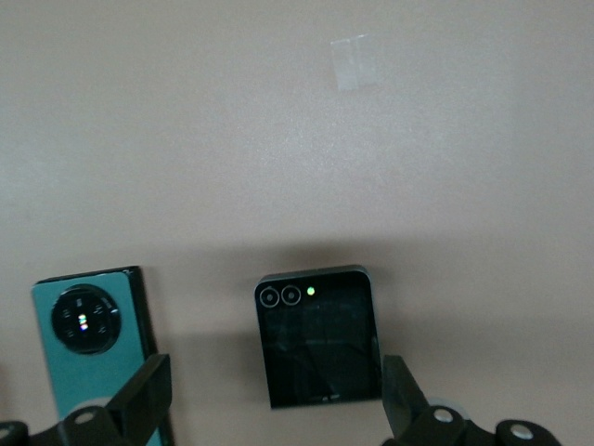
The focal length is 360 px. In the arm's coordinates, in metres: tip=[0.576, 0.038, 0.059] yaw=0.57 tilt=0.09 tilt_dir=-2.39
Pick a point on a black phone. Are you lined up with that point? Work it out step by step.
Black phone: at (316, 320)
Where the gripper would land: (290, 320)
Offset right in the image: about 0.016 m
Offset up in the image: about 0.001 m
Image right, in the arm's axes = (cos(yaw), sin(yaw)) = (cos(0.57), sin(0.57)) = (0.842, 0.540)
Image up, in the arm's axes = (-sin(yaw), cos(yaw)) = (-0.540, 0.842)
Move = offset right * image right + offset up * image up = 0.016 * (0.842, 0.540) + 0.001 * (-0.540, 0.842) = (0.013, 0.009) m
Goal = tip + move = (0.576, 0.038) + (0.013, 0.009) = (0.589, 0.047) m
Length of the move = sqrt(0.013^2 + 0.009^2) = 0.016 m
Lined up (within 0.02 m)? 0.016 < 0.02, so yes
